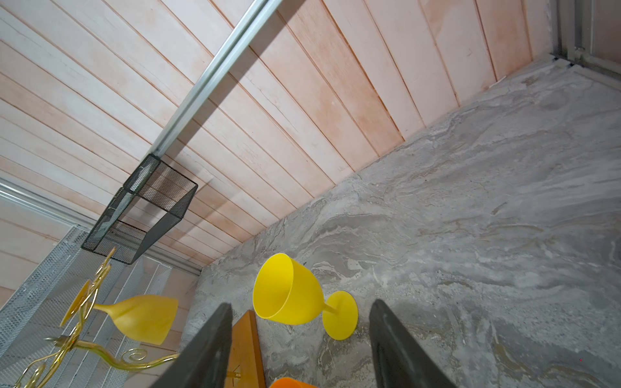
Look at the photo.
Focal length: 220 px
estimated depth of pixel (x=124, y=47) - 42.5 cm
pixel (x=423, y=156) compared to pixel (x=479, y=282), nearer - Pixel (x=479, y=282)
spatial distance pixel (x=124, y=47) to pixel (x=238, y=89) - 22.4 cm
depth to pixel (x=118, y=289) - 66.3 cm
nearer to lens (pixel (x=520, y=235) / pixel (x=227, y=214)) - Pixel (x=520, y=235)
